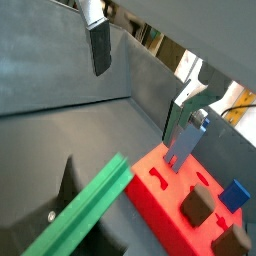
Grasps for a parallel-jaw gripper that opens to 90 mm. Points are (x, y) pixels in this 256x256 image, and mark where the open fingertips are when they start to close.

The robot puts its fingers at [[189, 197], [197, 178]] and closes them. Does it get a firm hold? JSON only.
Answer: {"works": false, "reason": "finger_hits_object"}

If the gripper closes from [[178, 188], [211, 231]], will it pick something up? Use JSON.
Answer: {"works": true}

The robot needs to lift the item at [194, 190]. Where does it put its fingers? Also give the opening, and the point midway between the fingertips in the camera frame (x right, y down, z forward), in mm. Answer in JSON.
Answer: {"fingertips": [[183, 189], [209, 227]], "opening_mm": 63, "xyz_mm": [132, 111, 290]}

